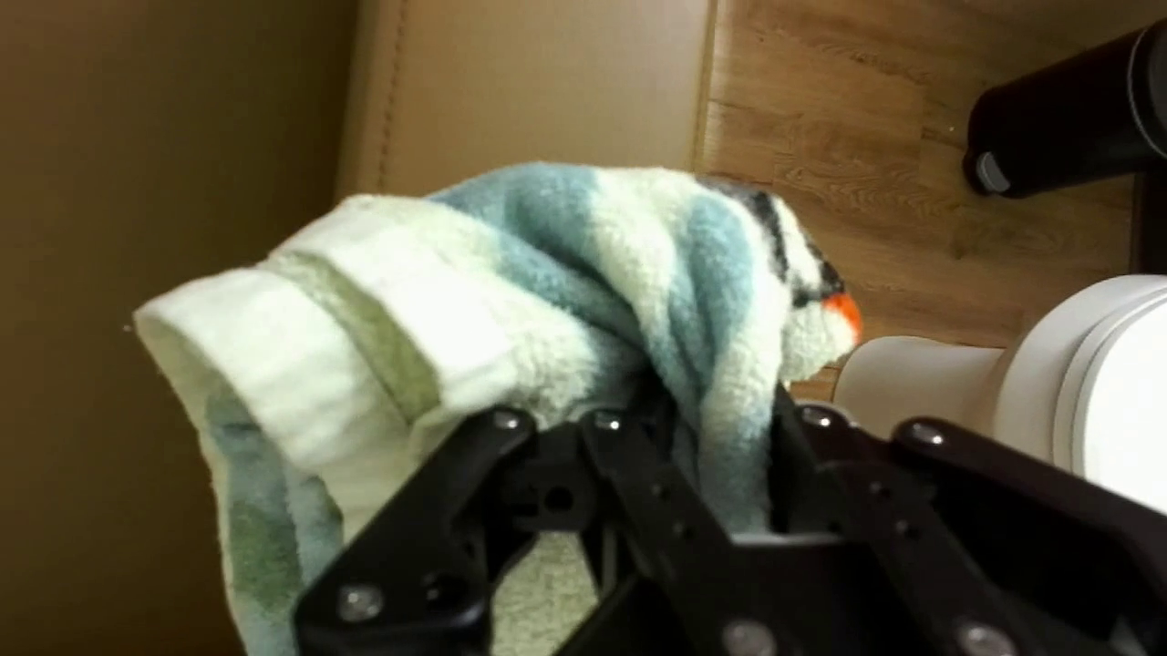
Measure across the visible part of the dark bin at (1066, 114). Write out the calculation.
True span ≈ 19.2 cm
Edge pixels: (1057, 63), (1083, 183)
Apparent span = √((1083 - 1057)² + (183 - 63)²) = 123 px
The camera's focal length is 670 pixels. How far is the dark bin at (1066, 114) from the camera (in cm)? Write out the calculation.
Depth = focal length × true span / apparent span = 670 × 19.2 / 123 = 104.6 cm
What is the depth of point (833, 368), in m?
1.05
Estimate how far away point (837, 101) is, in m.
1.07
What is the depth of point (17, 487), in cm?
34.0
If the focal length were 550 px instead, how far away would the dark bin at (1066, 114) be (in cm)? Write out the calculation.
Depth = focal length × true span / apparent span = 550 × 19.2 / 123 = 85.9 cm
